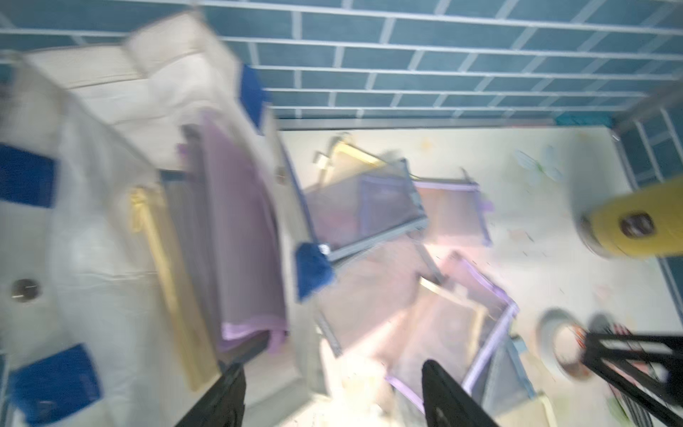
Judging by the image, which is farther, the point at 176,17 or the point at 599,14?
the point at 599,14

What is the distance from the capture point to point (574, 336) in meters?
0.413

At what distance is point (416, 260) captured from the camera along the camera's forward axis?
0.418 metres

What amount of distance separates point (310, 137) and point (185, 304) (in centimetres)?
32.2

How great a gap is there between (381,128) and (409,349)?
0.383 meters

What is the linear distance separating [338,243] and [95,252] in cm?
28.6

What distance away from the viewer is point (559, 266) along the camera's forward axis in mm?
457

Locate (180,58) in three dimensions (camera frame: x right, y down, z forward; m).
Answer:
(-0.139, -0.138, 0.213)

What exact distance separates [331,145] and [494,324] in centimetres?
40.5

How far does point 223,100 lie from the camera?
23.8 cm

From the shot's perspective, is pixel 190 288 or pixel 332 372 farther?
pixel 332 372

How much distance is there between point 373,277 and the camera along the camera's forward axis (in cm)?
40.0

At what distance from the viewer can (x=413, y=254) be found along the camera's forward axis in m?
0.419

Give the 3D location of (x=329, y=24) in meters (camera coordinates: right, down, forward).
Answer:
(-0.008, -0.247, 0.315)

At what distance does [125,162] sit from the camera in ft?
0.818

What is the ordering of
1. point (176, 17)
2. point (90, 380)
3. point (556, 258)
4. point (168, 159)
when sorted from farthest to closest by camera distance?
point (556, 258), point (168, 159), point (176, 17), point (90, 380)

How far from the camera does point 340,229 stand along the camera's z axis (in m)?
0.407

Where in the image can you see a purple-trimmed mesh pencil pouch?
[241, 240]
